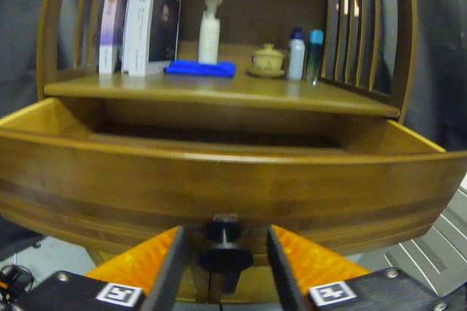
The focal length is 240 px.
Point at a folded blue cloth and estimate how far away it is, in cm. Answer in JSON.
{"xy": [200, 68], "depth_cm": 48.3}
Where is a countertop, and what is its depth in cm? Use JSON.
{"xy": [218, 91], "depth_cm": 32.1}
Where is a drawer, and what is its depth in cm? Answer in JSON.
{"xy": [218, 188], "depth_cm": 15.4}
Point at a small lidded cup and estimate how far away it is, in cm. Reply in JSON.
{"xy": [267, 60], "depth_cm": 50.5}
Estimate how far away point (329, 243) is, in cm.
17.8
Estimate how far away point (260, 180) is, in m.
0.152
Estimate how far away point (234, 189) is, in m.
0.155
